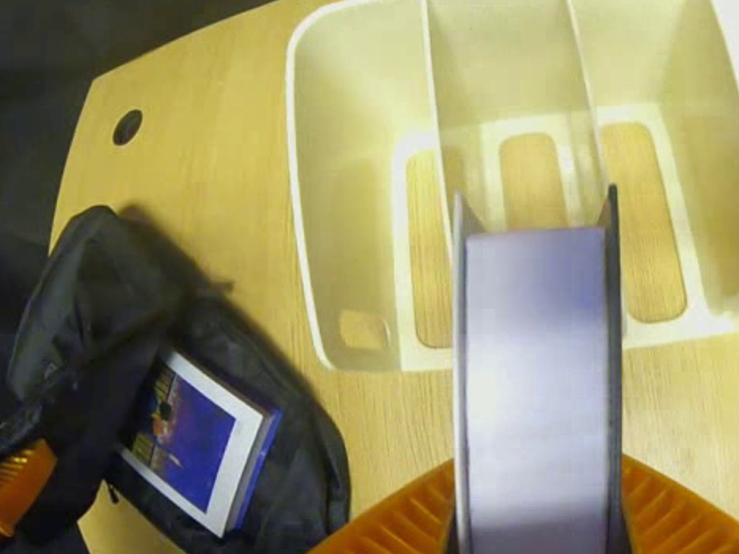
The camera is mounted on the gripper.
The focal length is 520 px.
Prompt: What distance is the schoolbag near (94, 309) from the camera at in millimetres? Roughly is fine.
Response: 433

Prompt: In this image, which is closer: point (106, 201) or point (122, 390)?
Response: point (122, 390)

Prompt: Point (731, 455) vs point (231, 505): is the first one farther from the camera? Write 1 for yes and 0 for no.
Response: 0

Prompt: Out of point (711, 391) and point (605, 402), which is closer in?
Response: point (605, 402)

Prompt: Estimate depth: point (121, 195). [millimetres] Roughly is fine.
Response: 592

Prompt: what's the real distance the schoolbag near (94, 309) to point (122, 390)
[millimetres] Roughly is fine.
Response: 89

